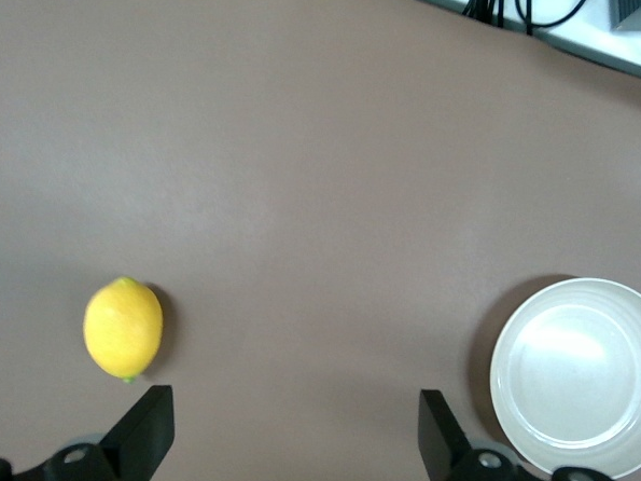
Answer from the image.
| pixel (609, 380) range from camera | 0.417 meters |
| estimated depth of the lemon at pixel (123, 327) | 0.357 meters |
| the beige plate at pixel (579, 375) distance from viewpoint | 0.416 meters |
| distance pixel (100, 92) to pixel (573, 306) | 0.523 meters |
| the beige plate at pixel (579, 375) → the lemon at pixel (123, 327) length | 0.442 meters |
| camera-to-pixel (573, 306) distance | 0.418 meters |
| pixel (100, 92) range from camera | 0.418 meters |
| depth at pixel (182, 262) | 0.412 meters |
